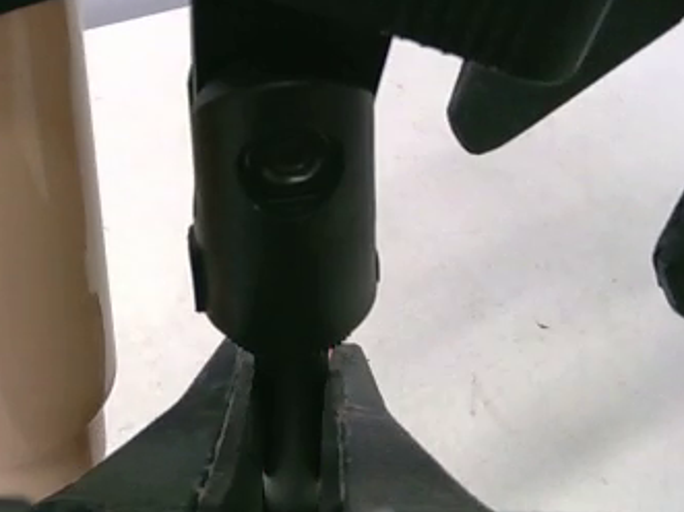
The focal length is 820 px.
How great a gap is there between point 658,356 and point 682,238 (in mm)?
286

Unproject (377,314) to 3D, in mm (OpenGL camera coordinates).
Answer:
(17, -28, -393)

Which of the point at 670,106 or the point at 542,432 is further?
the point at 670,106

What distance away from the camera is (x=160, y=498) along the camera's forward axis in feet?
0.253

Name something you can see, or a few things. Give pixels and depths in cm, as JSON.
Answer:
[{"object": "swivel joint", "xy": [284, 213], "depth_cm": 9.6}]

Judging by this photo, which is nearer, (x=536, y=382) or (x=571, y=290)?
(x=536, y=382)

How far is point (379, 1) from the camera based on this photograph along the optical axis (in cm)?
7.3

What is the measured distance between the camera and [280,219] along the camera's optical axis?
96mm

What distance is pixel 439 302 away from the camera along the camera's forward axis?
40.0cm

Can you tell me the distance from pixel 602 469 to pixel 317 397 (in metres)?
0.252

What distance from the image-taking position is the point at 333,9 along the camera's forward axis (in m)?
0.074

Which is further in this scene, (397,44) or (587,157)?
(397,44)

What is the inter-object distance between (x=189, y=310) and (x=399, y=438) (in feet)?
0.993

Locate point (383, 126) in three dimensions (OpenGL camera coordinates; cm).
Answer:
(2.6, 8.1, -51.4)

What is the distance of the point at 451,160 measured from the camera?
0.490 m

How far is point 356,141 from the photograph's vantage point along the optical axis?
3.70 inches

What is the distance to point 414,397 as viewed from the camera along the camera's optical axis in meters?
0.357
